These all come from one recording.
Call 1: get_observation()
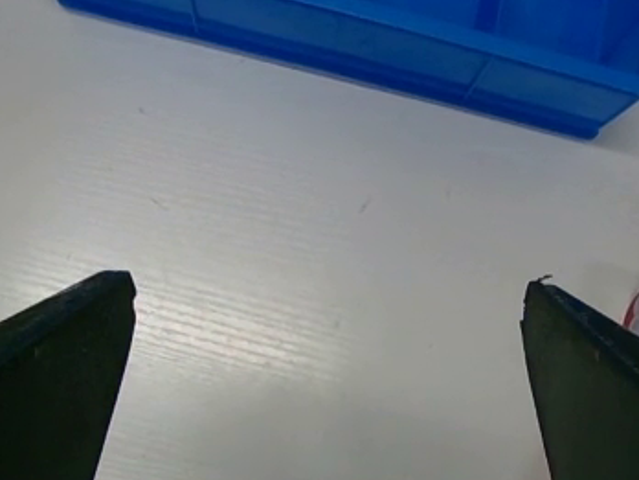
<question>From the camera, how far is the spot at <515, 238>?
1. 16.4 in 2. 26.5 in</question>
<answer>1.</answer>
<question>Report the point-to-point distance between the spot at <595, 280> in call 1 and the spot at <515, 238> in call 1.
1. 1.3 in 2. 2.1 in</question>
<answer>2.</answer>
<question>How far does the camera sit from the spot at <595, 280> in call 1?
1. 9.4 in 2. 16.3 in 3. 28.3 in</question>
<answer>2.</answer>
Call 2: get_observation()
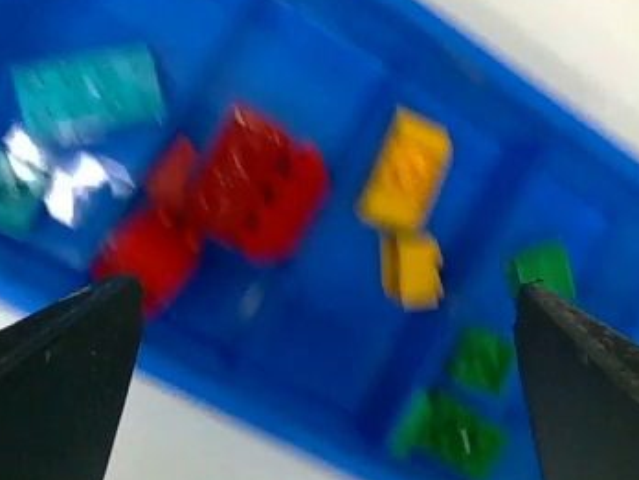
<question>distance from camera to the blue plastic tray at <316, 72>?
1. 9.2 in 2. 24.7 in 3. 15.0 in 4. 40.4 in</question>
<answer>3.</answer>
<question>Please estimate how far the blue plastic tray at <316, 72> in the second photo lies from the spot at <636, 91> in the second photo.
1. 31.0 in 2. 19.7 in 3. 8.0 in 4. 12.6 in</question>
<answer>3.</answer>
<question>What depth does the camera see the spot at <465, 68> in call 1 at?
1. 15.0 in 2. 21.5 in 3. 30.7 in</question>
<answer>1.</answer>
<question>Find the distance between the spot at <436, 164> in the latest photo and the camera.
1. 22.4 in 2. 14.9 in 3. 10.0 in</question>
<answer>2.</answer>
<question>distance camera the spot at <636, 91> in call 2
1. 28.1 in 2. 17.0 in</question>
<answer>2.</answer>
